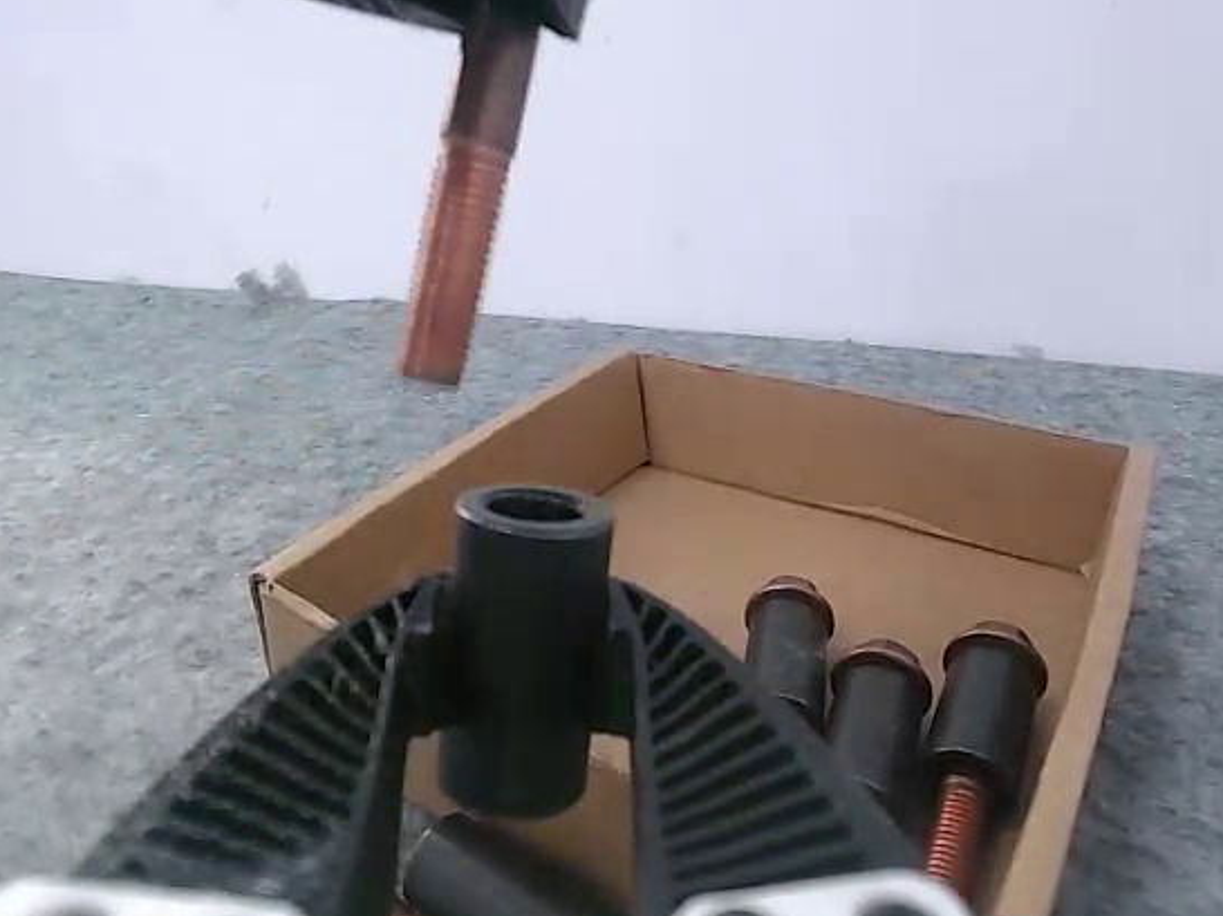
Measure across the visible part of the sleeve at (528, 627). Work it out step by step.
Real span ≈ 3.8 cm
Opposite edges: (517, 816), (537, 487)
Apparent span = √((537 − 517)² + (816 − 487)²) = 330 px
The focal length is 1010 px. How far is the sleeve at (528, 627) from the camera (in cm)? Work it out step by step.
Depth = focal length × real span ÷ apparent span = 1010 × 3.8 ÷ 330 = 11.6 cm
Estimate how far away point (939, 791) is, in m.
0.192
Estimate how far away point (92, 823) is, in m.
0.209
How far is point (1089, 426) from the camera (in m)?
0.345
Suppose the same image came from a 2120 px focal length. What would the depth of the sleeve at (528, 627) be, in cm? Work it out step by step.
Depth = focal length × real span ÷ apparent span = 2120 × 3.8 ÷ 330 = 24.4 cm
